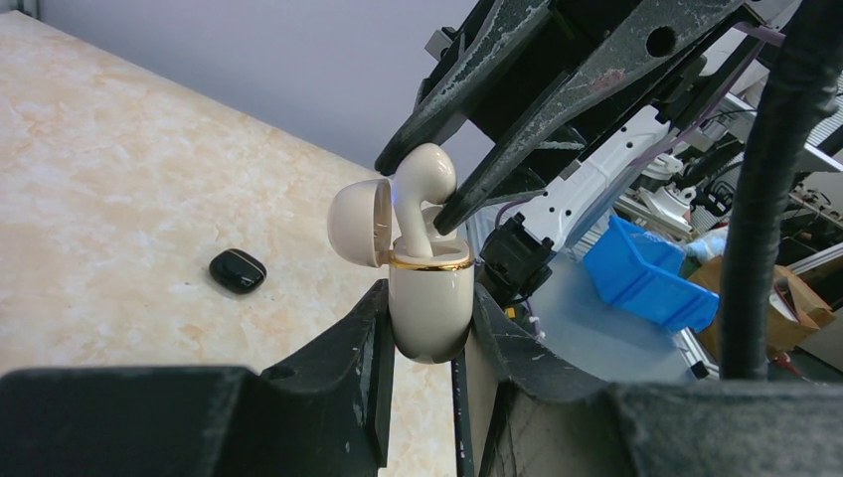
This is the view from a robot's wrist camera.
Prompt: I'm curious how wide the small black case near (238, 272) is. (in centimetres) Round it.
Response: 5 centimetres

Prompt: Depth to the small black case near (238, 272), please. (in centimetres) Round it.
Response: 44 centimetres

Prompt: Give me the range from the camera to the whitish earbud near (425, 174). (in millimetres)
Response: 100 millimetres

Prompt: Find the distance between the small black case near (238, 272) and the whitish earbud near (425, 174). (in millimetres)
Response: 395 millimetres

